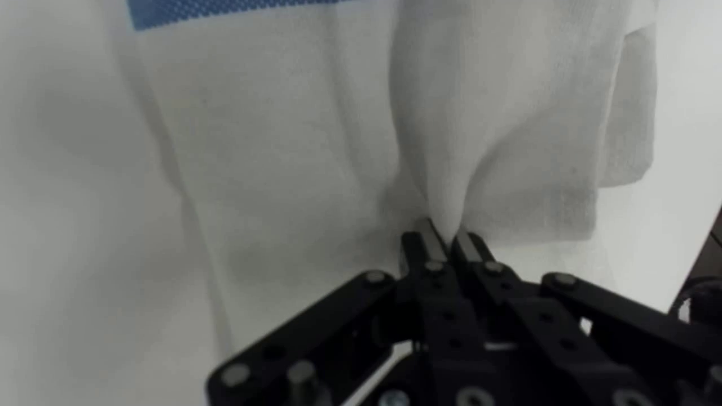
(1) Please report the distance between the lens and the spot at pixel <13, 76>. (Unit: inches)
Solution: 5.3 in.
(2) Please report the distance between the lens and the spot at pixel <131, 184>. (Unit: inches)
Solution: 5.9 in.
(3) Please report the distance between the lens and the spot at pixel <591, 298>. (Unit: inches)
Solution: 4.5 in.
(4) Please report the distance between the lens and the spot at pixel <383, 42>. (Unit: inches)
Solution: 6.1 in.
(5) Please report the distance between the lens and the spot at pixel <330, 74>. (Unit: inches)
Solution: 6.1 in.
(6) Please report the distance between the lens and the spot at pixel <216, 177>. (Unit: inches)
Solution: 6.2 in.
